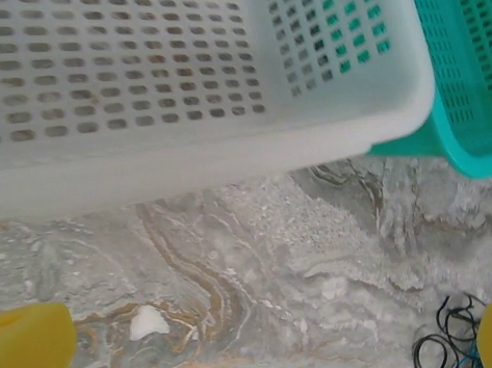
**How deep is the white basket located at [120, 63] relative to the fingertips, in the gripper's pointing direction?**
~0.174 m

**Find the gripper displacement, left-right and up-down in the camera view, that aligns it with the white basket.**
Left by 0.091 m, then up by 0.027 m

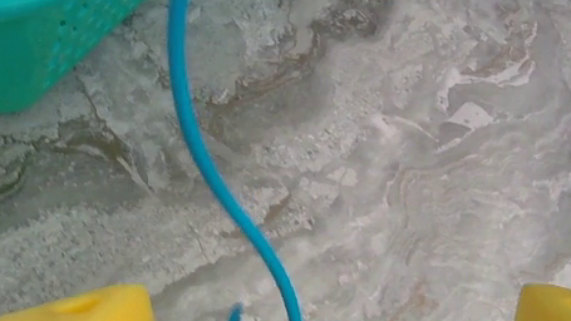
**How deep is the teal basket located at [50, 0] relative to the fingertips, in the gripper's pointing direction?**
~0.057 m

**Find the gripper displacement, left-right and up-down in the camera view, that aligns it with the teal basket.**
Left by 0.072 m, then up by 0.047 m

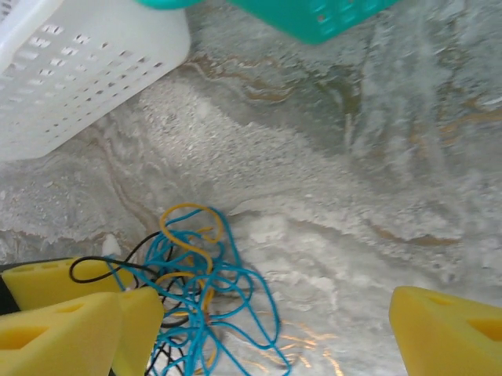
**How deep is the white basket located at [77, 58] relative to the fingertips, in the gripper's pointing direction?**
~0.100 m

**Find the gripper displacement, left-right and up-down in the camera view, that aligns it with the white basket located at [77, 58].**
Left by 0.090 m, then up by 0.066 m

